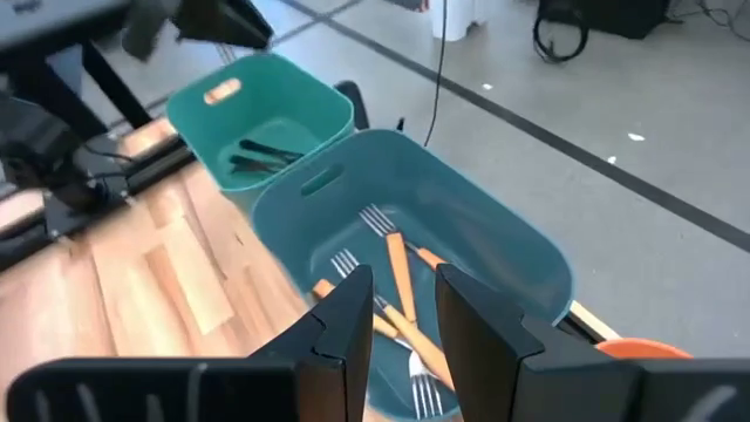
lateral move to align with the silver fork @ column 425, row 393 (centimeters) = 4.0 to the right
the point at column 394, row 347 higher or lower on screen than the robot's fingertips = lower
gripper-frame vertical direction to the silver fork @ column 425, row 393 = down
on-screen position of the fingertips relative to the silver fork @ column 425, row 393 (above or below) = above
